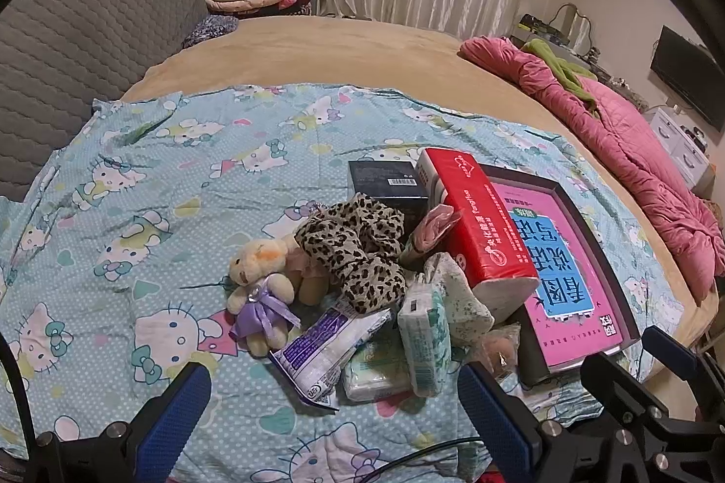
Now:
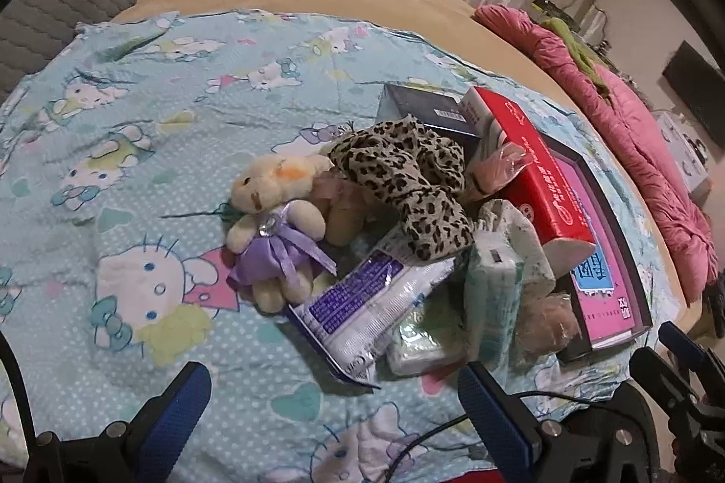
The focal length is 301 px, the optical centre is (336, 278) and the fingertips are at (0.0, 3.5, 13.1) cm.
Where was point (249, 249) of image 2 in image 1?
[242, 311]
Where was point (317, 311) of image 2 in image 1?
[288, 354]
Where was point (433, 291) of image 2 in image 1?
[373, 336]
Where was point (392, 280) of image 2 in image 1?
[339, 330]
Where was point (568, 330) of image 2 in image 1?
[508, 358]
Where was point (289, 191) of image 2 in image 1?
[267, 268]
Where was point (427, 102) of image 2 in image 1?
[383, 173]
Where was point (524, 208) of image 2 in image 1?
[459, 258]
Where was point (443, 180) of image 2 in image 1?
[380, 247]
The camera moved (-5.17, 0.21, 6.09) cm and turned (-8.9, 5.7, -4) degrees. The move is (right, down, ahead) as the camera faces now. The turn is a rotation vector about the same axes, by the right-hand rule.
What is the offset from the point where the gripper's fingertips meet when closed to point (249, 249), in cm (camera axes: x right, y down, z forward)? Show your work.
Same point in image 1: (242, 311)
Lens distortion: too large to triangulate
Estimated depth ≈ 17.3 cm
Right of the camera ≈ -5.2 cm
Down from the camera ≈ -1.7 cm
Offset = (right, down, depth) - fingertips = (-5.2, -1.7, 17.3) - (0.0, 3.5, 13.1) = (-5.2, -5.2, 4.2) cm
Between the fingers? no
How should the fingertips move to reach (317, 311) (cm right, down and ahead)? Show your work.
Same point in image 1: (288, 354)
Lens distortion: small
Without the rotation = (288, 354) rotated by (8.9, -5.7, 4) degrees = (255, 302)
Parallax in x = 255 - 317 = -62 px
Pixels from centre = 255 - 336 = -81 px
Depth = (focal length · move right - pixels from centre · move ahead) / parallax = (301 · (-5.17) - (-81) · 6.09) / (-62) = (-1556.17 - (-493.29)) / (-62) = -1062.88 / (-62) = 17.1 cm
Right of the camera = (x - centre x) · depth / focal length = (317 - 336) · 17.1 / 301 = -1.1 cm
Down from the camera = (y - centre y) · depth / focal length = (311 - 278) · 17.1 / 301 = 1.9 cm
Offset = (right, down, depth) - fingertips = (-1.1, 1.9, 17.1) - (0.0, 3.5, 13.1) = (-1.1, -1.6, 4.0) cm
Between the fingers? no
